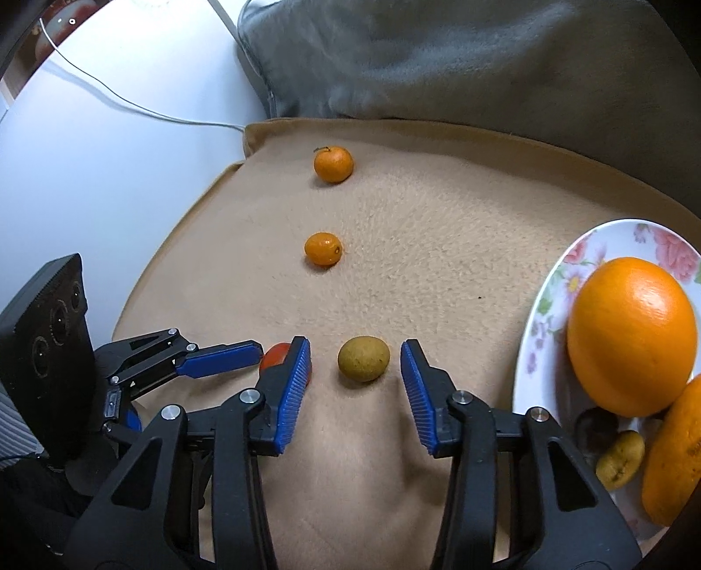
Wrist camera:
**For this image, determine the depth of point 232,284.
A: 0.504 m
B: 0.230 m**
B: 0.230 m

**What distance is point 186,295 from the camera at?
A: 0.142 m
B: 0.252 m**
B: 0.252 m

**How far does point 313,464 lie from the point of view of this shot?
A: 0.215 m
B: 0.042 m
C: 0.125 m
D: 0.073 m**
C: 0.125 m

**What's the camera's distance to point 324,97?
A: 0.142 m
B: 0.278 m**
B: 0.278 m

